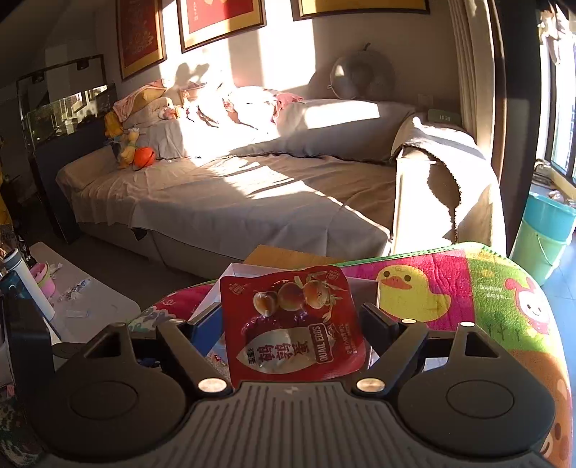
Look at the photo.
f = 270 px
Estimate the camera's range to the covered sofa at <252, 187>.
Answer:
~97.7 centimeters
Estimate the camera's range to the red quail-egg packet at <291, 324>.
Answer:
~12.8 centimeters
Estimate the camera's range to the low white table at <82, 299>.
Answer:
~58.2 centimeters
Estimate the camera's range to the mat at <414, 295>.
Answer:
~36.2 centimeters
